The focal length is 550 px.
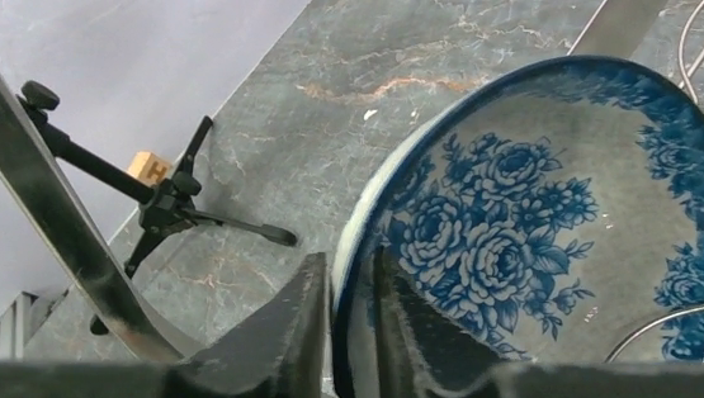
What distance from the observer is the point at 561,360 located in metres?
0.161

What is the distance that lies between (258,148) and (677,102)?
1.124ft

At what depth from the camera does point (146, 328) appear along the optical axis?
133 mm

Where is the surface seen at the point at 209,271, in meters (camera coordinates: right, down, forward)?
(-0.102, 0.052, 0.394)

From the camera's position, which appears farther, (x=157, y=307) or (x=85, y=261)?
(x=157, y=307)

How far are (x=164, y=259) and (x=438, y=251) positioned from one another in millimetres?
352

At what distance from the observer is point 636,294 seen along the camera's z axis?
0.158 metres

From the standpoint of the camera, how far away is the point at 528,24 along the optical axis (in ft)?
1.038

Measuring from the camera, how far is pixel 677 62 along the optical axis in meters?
0.243

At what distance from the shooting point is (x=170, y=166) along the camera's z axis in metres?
0.551

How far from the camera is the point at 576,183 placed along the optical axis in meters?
0.151

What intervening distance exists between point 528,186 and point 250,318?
8.5 centimetres

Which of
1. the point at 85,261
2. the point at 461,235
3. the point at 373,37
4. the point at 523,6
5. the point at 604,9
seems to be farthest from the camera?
the point at 373,37

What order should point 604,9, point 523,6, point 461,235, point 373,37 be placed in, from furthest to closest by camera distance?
point 373,37 > point 523,6 > point 604,9 > point 461,235

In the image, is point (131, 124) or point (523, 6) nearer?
point (523, 6)

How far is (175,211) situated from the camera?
15.71 inches

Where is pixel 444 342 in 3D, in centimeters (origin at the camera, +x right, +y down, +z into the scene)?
(1.4, 2.3, 8.5)

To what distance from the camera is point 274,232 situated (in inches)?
13.64

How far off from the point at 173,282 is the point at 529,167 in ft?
1.110

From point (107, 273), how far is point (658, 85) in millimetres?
132

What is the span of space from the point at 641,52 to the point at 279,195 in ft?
0.780

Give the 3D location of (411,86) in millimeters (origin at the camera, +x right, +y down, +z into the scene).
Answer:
(38, -72, 355)

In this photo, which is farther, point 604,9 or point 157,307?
point 157,307
